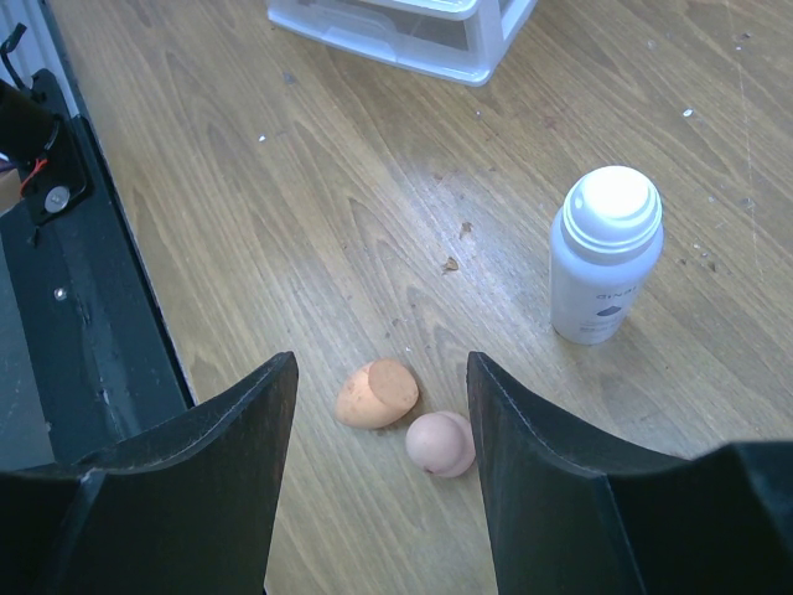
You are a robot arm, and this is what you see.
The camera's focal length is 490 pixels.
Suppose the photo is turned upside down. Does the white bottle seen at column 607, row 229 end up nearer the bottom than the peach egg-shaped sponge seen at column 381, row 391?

yes

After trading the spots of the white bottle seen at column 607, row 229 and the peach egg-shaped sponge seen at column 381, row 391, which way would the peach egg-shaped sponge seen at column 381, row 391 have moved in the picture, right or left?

right

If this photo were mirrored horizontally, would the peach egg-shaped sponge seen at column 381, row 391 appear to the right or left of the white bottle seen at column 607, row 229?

right

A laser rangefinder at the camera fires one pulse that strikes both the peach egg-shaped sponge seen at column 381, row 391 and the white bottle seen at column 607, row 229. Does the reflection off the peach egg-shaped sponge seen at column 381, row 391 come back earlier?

no

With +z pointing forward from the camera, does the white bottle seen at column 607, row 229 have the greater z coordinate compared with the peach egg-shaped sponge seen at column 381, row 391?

no

